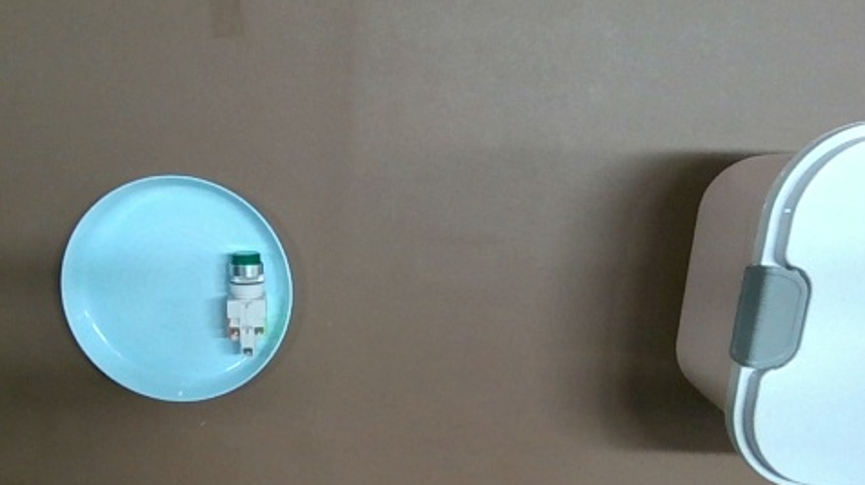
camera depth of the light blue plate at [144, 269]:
574 millimeters
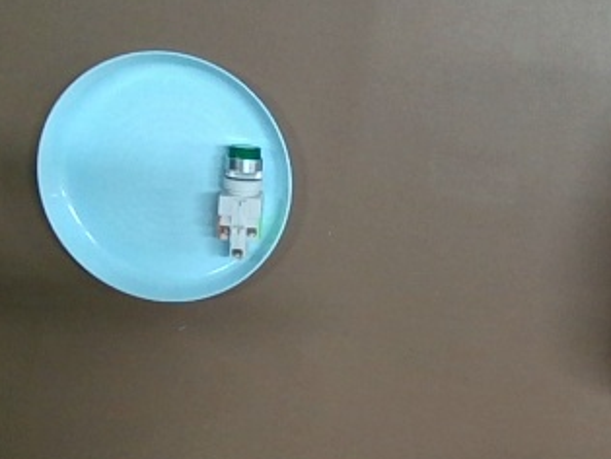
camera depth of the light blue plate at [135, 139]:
557 millimeters
